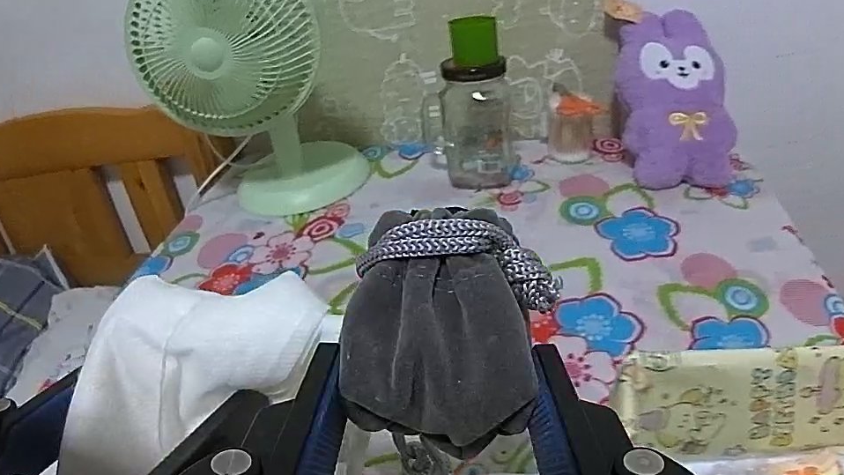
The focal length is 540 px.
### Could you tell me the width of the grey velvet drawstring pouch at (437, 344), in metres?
0.038 m wide.

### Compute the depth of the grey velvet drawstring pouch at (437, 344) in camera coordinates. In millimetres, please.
Depth: 107 mm.

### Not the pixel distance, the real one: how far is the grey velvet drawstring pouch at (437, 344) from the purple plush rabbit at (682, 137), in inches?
roughly 20.6 in

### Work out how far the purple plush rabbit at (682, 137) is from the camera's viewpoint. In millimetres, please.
About 542 mm.

